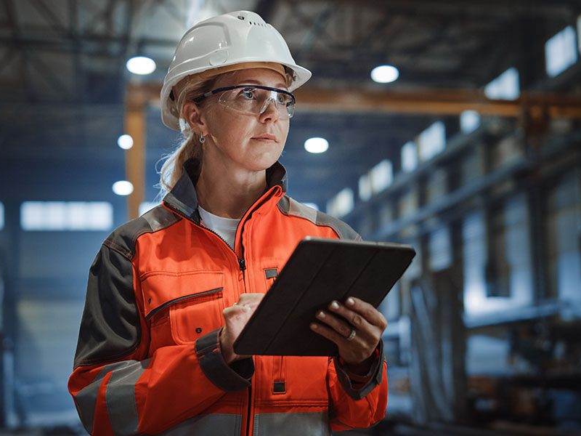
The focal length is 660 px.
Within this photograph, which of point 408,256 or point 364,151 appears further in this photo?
point 364,151

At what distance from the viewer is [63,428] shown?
1054cm

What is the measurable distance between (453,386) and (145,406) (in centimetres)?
596

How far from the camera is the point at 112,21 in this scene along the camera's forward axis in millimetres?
14192

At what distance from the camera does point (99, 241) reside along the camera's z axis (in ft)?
60.1

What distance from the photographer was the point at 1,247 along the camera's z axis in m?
17.5

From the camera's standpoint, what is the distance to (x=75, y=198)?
18.7 m

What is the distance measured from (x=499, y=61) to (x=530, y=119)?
5.26m

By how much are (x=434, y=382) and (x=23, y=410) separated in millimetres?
9978

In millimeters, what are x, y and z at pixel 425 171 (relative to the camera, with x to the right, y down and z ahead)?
(3515, -1222, 17283)

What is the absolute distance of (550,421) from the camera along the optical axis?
8.35m

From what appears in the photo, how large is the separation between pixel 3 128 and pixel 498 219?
12.9 meters

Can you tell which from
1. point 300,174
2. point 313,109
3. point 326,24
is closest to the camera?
point 313,109

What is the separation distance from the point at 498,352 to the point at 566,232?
2897mm

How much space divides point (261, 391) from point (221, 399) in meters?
0.09

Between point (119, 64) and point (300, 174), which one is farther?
point (119, 64)

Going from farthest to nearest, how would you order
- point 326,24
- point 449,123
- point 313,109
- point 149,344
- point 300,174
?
point 449,123, point 326,24, point 300,174, point 313,109, point 149,344

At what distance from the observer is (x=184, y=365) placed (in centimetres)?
143

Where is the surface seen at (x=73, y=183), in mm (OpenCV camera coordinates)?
(-6057, -964, 18644)

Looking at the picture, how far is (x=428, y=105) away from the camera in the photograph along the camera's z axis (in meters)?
9.40

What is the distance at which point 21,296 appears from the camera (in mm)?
18883

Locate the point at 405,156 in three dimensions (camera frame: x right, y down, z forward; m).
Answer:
(3.12, -1.66, 17.94)

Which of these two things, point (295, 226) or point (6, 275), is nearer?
point (295, 226)
